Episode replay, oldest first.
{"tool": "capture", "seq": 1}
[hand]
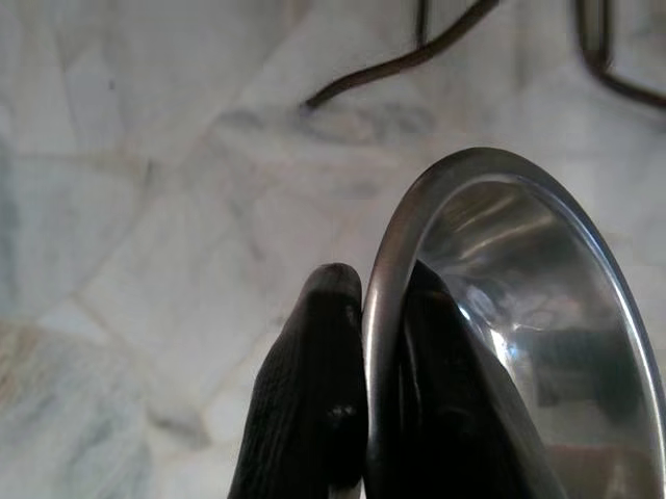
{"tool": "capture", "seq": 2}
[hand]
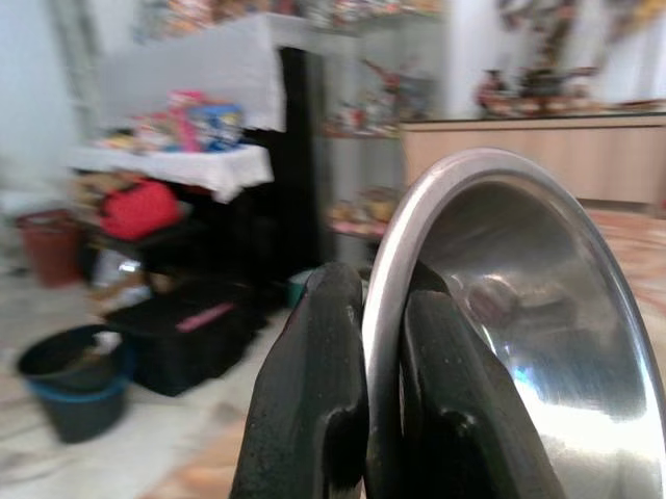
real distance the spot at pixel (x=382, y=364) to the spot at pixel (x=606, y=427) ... 12.0 centimeters.
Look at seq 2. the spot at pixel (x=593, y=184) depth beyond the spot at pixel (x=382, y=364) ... 80.5 centimeters.
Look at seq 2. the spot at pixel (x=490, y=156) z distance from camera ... 10.9 centimeters.
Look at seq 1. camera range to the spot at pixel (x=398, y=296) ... 7.5 centimeters.
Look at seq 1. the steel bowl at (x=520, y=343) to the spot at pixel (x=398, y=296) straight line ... 10.2 centimeters.
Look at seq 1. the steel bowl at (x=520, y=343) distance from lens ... 15.5 centimeters.
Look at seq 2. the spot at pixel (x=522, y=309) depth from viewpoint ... 15.3 centimeters.
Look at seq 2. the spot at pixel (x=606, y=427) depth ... 14.5 centimeters.
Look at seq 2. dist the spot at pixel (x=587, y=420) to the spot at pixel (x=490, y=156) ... 10.5 centimeters.
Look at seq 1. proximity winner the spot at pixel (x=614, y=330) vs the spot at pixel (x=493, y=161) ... The spot at pixel (x=493, y=161).
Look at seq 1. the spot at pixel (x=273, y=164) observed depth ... 78.8 centimeters.
